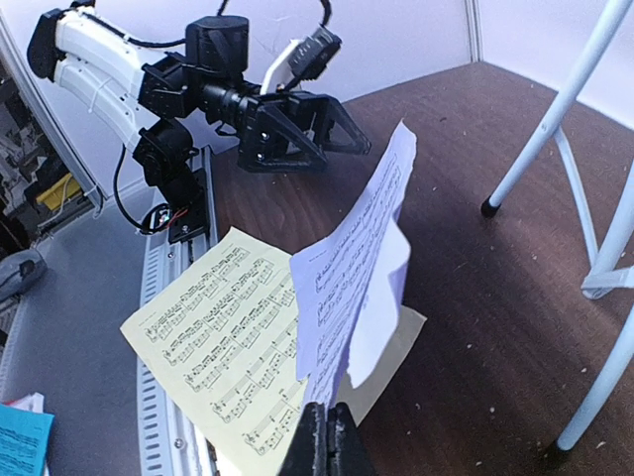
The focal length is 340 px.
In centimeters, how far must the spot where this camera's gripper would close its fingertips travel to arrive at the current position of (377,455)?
17.6

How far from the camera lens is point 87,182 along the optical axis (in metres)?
0.635

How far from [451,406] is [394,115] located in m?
0.506

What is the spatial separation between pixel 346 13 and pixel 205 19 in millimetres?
433

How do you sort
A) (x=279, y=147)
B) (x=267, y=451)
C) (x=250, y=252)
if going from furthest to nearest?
(x=250, y=252)
(x=279, y=147)
(x=267, y=451)

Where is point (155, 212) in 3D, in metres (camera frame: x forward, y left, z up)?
(0.564, 0.305, 0.042)

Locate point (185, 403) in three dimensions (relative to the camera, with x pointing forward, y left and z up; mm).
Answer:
(282, 133, -163)

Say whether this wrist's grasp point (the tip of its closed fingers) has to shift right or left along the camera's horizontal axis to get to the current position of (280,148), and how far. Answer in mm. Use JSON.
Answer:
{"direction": "left", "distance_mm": 41}

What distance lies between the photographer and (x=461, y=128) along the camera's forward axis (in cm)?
50.3

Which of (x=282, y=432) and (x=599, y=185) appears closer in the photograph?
(x=282, y=432)

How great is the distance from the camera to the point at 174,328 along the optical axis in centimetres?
35.1

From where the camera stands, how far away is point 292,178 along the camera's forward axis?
519 mm

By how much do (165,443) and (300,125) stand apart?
36.5 cm

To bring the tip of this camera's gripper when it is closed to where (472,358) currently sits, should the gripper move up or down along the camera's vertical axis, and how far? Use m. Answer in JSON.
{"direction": "down", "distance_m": 0.050}

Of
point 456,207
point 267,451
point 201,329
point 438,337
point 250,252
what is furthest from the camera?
point 250,252

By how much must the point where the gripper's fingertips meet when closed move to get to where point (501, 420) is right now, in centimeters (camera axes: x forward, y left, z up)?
(11.6, -13.8, -8.9)

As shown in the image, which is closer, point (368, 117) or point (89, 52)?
point (89, 52)

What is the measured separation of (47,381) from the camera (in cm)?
33.8

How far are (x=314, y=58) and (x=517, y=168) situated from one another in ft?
0.709

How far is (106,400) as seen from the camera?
0.303 m

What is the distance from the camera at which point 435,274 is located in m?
0.327

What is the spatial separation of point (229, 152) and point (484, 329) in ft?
1.890

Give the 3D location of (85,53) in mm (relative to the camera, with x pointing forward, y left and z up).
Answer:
(325, 315, 244)

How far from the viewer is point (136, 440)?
0.262 m

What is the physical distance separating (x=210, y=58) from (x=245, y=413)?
13.88 inches

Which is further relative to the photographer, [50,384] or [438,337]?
[50,384]

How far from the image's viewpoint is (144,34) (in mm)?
511
